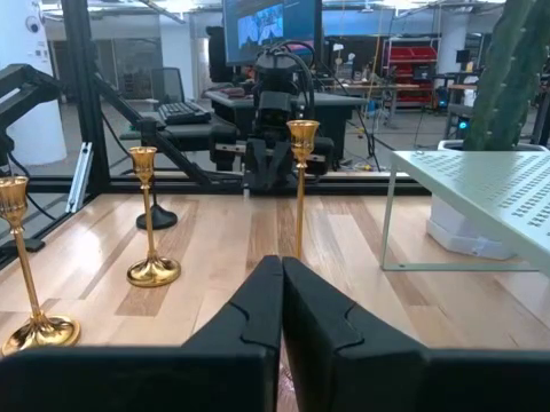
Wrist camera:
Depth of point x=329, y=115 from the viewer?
125.7 centimeters
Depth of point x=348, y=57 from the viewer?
426.3 centimeters
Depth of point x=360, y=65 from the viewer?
436.4 centimeters
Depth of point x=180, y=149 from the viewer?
110.2 centimeters
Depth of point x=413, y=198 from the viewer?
74.7 centimeters
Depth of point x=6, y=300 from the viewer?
39.2 centimeters
